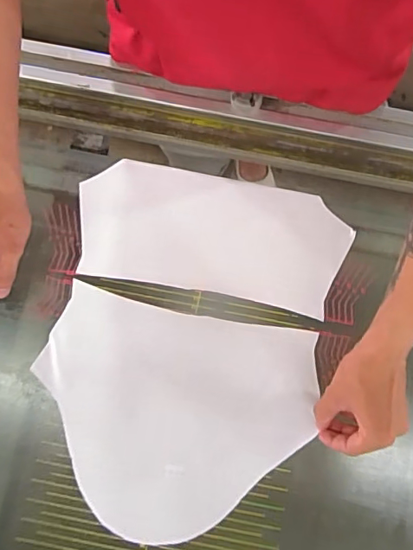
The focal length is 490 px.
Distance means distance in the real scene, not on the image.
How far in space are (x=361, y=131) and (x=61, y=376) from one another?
0.45 m

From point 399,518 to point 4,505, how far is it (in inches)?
17.49

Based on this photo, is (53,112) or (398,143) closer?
(398,143)

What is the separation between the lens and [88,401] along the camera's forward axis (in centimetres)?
57.1

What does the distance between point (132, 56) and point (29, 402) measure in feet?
1.35

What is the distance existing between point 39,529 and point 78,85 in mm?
496

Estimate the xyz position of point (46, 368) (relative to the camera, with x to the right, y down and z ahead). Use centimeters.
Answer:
(-17.8, 10.3, 58.5)

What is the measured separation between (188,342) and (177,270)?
86 mm

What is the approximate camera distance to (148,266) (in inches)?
23.57

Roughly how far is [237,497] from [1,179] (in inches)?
16.28

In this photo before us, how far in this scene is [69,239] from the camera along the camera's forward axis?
0.60 m

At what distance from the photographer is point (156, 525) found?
0.55m

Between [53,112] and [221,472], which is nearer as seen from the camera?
[221,472]

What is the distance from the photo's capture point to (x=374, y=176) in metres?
0.59

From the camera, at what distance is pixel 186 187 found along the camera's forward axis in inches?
23.72

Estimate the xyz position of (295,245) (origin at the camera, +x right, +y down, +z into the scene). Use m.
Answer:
(0.107, -0.036, 0.584)

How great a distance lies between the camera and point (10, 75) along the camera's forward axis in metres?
0.47

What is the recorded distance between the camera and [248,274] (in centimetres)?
58.3

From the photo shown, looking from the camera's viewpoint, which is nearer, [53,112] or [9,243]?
[9,243]

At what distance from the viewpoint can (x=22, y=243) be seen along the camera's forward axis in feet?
1.76

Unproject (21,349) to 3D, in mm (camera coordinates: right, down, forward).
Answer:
(-213, 84, 603)
